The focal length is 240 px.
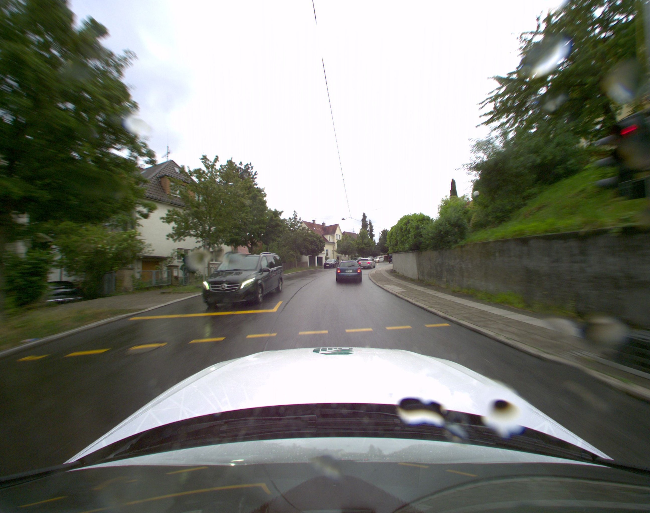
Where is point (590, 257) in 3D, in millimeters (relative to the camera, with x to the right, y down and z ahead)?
(5490, 49, 5119)

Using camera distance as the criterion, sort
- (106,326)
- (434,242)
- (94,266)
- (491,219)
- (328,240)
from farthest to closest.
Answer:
(328,240) → (94,266) → (434,242) → (491,219) → (106,326)

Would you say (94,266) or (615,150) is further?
(94,266)

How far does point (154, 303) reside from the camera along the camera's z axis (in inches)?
379

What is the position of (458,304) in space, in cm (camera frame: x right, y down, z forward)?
(383, 146, 724)

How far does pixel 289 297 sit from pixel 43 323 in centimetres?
663

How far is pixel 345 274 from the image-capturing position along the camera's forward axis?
15.3m

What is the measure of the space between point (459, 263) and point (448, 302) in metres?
2.83

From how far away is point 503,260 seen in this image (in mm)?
7370

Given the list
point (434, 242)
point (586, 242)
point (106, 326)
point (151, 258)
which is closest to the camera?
point (586, 242)

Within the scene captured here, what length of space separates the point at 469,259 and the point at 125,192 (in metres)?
11.6

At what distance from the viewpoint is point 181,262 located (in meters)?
21.6

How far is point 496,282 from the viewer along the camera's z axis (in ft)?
25.1

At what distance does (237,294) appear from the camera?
313 inches

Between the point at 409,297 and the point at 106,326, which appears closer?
the point at 106,326

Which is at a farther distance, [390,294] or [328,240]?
[328,240]

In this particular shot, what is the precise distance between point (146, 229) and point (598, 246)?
965 inches

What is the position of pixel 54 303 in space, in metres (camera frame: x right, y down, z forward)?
(-10.69, 1.86, 9.45)

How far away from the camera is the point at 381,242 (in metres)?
65.3

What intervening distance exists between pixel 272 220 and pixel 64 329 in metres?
16.2

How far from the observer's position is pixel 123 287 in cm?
1281

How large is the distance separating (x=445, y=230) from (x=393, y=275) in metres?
8.96

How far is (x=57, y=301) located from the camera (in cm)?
939
